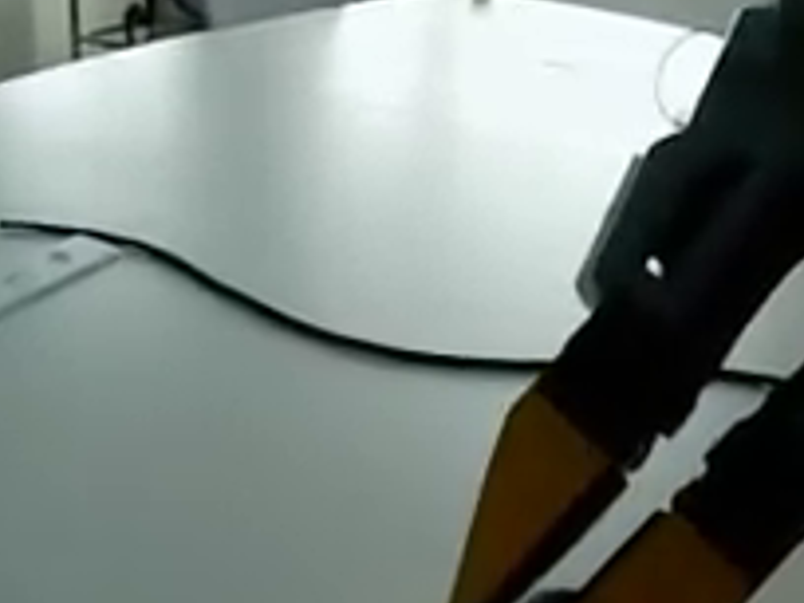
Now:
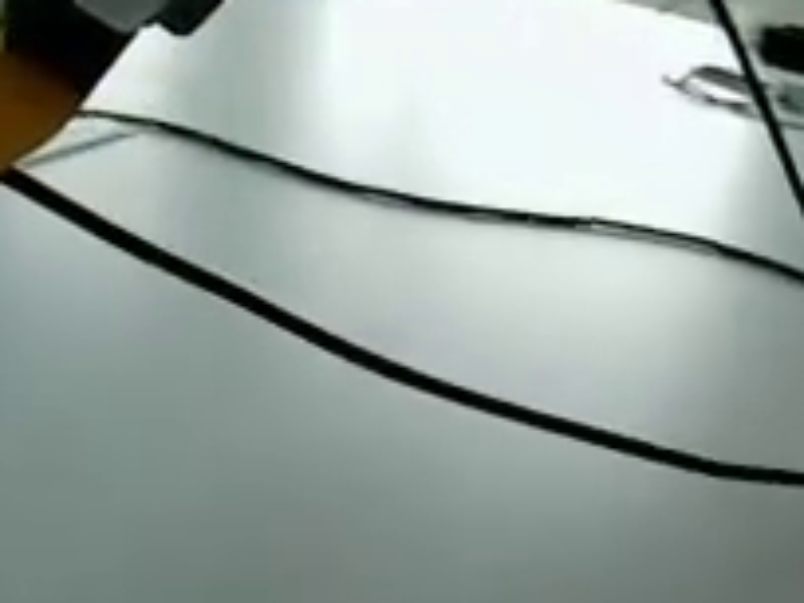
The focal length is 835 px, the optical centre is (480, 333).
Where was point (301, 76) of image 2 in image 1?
[296, 162]
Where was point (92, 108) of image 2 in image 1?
[80, 223]
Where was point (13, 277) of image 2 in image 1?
[6, 471]
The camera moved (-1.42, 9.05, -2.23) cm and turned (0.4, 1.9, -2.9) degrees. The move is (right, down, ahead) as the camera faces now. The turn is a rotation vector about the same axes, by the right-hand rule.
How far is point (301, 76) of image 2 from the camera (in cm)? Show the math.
Same point in image 1: (296, 162)
Lens distortion: too large to triangulate
Depth ≈ 81.2 cm
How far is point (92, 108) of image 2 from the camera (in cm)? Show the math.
Same point in image 1: (80, 223)
Lens distortion: too large to triangulate
Depth ≈ 65.0 cm
